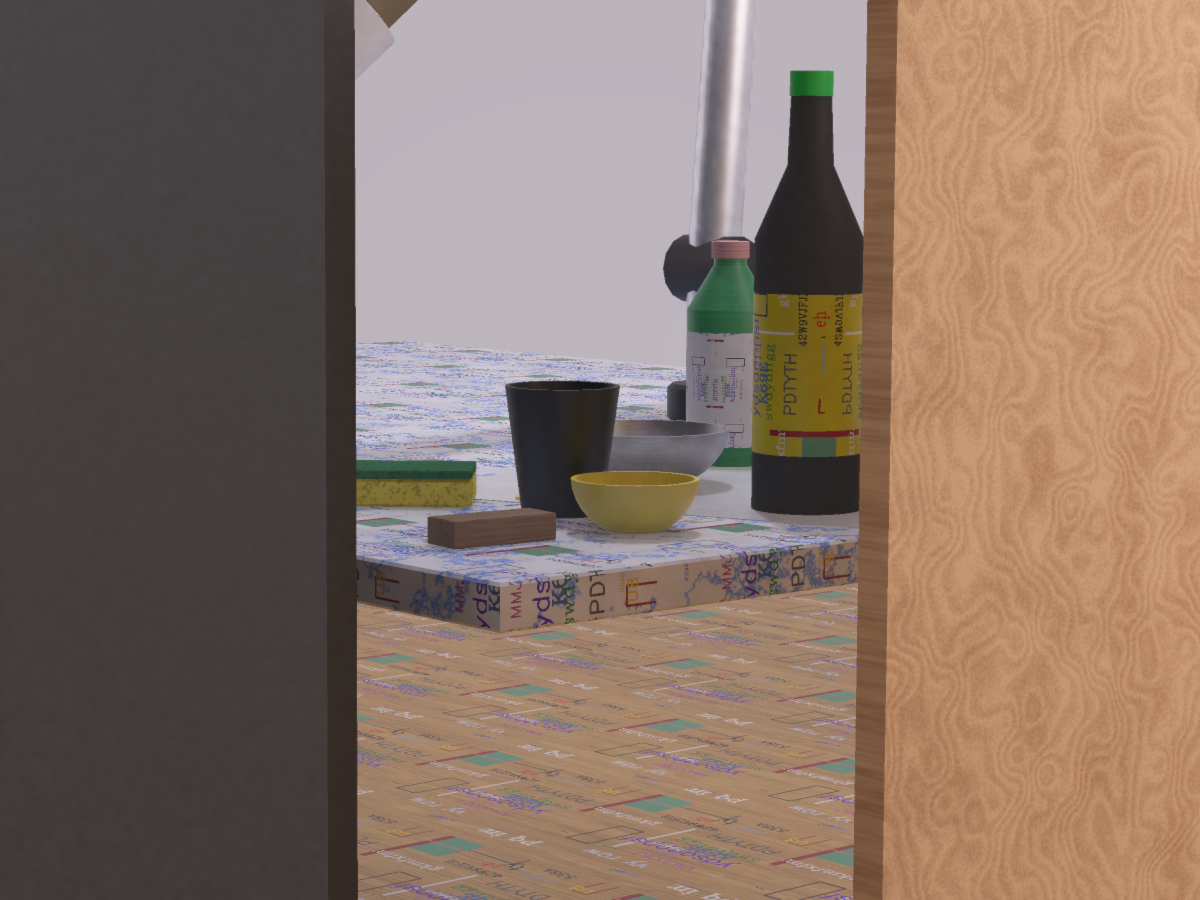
Say the depth of the cup at pixel (559,438). Reply in plain English.
Measured from the camera, the cup at pixel (559,438) is 6.1 feet away.
Report the depth value at the bottle at pixel (723,351). Reply in plain English.
From the lens, the bottle at pixel (723,351) is about 7.2 feet away.
Please tell me the depth of the spot at (788,251) as seen from the camera. Reply in plain English.
Measured from the camera, the spot at (788,251) is 6.2 feet away.
Not the pixel distance, the real one: how far is the bowl at pixel (634,499) from the sponge at pixel (415,483)? Reply in plain English.
In the real scene, the bowl at pixel (634,499) and the sponge at pixel (415,483) are separated by 0.7 feet, point to point.
How much distance separates the camera from the spot at (605,401)? Reply in plain English.
The distance from the camera to the spot at (605,401) is 6.2 feet.
